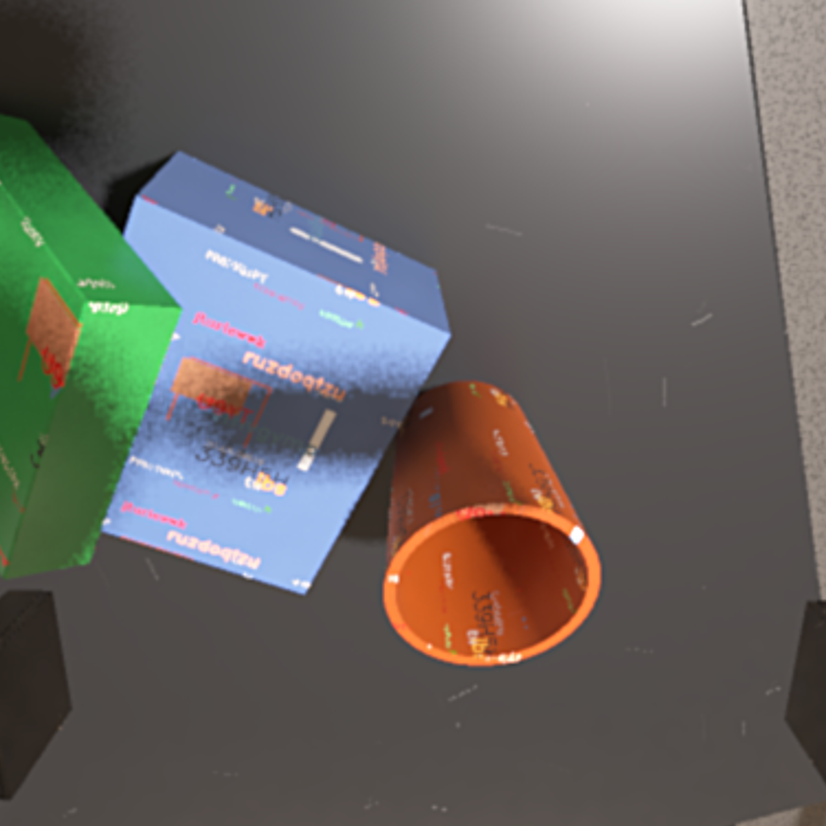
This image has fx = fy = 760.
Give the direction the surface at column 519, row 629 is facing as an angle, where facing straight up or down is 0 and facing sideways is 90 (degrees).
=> 86
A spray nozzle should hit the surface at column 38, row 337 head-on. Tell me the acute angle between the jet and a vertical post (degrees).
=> 51
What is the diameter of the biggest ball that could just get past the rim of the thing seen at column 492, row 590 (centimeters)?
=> 5.0
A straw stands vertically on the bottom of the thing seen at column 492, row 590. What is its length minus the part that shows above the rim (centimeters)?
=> 6.9
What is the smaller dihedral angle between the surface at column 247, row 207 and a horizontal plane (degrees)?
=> 90
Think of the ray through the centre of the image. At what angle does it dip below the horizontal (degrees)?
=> 59
